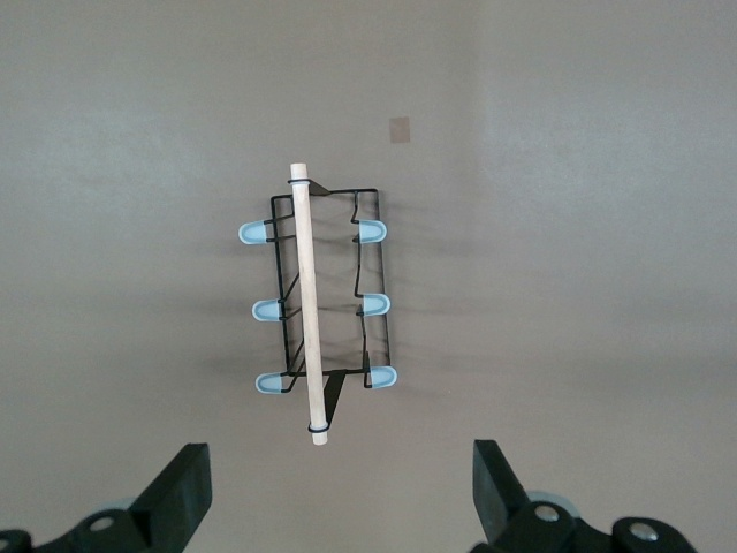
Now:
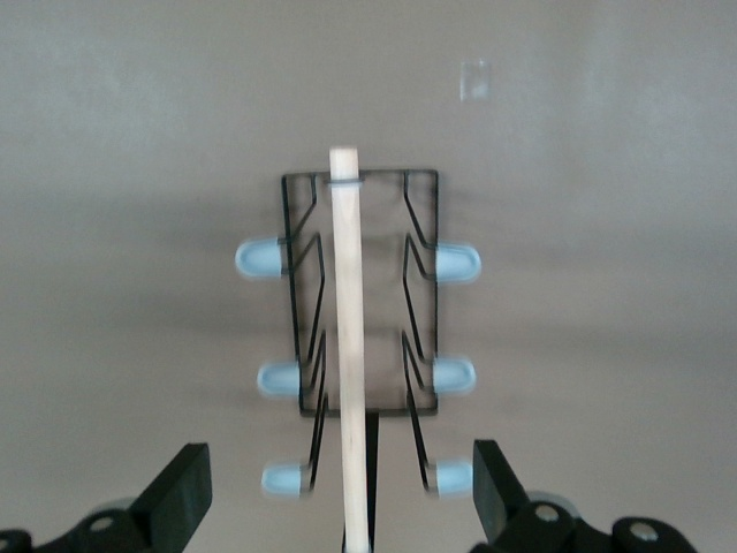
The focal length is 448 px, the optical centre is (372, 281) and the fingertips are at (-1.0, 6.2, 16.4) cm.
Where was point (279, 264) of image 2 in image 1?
[265, 234]
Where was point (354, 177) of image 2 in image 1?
[304, 178]
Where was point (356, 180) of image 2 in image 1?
[306, 179]
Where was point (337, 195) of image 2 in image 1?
[295, 189]
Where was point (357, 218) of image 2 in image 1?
[307, 201]
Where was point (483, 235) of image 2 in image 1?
[413, 233]
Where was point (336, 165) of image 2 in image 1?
[293, 171]
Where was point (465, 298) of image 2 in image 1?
[406, 280]
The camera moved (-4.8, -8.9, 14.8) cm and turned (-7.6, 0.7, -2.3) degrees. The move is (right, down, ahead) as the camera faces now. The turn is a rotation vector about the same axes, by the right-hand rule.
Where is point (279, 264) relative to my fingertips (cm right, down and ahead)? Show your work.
In image 1: (265, 234)
Lens distortion: small
With the camera's turn undone = (265, 234) rotated by (7.6, -0.7, 2.3) degrees = (260, 168)
Parallax in y = 168 - 264 = -96 px
Pixels from centre = 168 - 281 = -113 px
Depth = (focal length * move down - pixels from centre * move ahead) / parallax = (448 * (-8.9) - (-113) * 14.8) / (-96) = (-3987.2 - (-1672.4)) / (-96) = -2314.8 / (-96) = 24.1 cm
Right of the camera = (x - centre x) * depth / focal length = (279 - 372) * 24.1 / 448 = -5.0 cm
Down from the camera = (y - centre y) * depth / focal length = (264 - 281) * 24.1 / 448 = -0.9 cm
Offset = (right, down, depth) - fingertips = (-5.0, -0.9, 24.1) - (-1.0, 6.2, 16.4) = (-4.0, -7.1, 7.7) cm
Would closing now pinch that exact spot? no
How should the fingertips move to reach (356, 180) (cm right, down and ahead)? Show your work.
In image 1: (306, 179)
Lens distortion: small
With the camera's turn undone = (306, 179) rotated by (7.6, -0.7, 2.3) degrees = (303, 111)
Parallax in y = 111 - 180 = -69 px
Pixels from centre = 111 - 281 = -170 px
Depth = (focal length * move down - pixels from centre * move ahead) / parallax = (448 * (-8.9) - (-170) * 14.8) / (-69) = (-3987.2 - (-2516)) / (-69) = -1471.2 / (-69) = 21.3 cm
Right of the camera = (x - centre x) * depth / focal length = (356 - 372) * 21.3 / 448 = -0.8 cm
Down from the camera = (y - centre y) * depth / focal length = (180 - 281) * 21.3 / 448 = -4.8 cm
Offset = (right, down, depth) - fingertips = (-0.8, -4.8, 21.3) - (-1.0, 6.2, 16.4) = (0.2, -11.0, 4.9) cm
Would closing now pinch that exact spot? no
